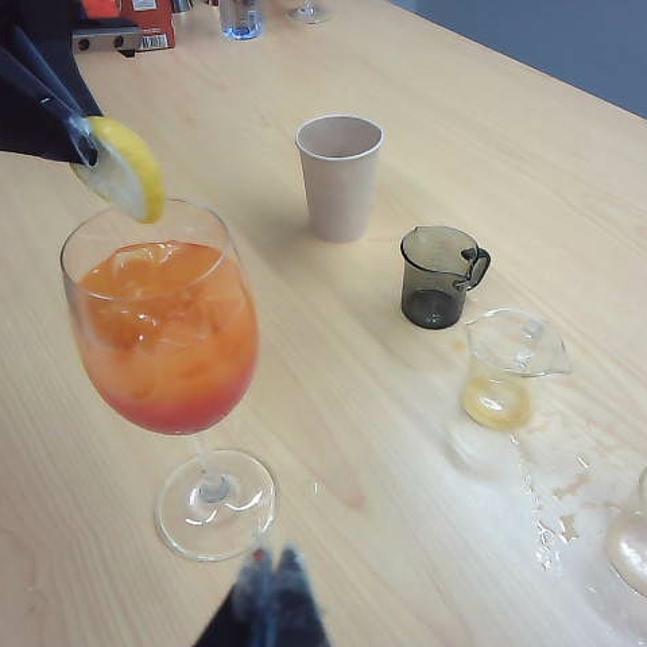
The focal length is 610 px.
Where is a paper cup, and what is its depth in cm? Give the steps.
Pixel: (340, 144)
Opposite edges: (321, 238), (343, 114)
Apparent size = √((343 − 321)² + (238 − 114)²) = 126 px
Actual size ≈ 11.0 cm
Depth = focal length × actual size ÷ apparent size = 610 × 11.0 ÷ 126 = 53.3 cm
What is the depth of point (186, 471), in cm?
39.4
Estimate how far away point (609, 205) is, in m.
0.602
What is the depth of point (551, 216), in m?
0.592
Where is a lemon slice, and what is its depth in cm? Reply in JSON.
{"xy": [124, 175], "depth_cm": 23.4}
